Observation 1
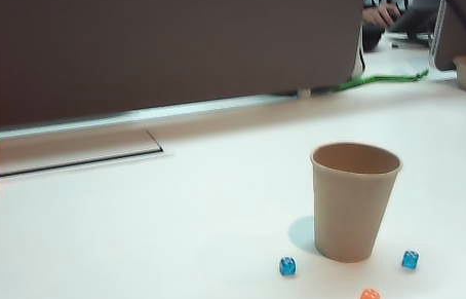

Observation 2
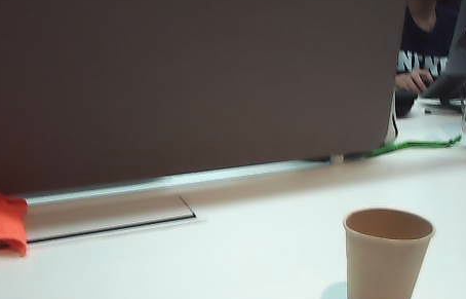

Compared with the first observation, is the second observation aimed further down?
no
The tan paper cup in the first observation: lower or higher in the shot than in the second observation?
higher
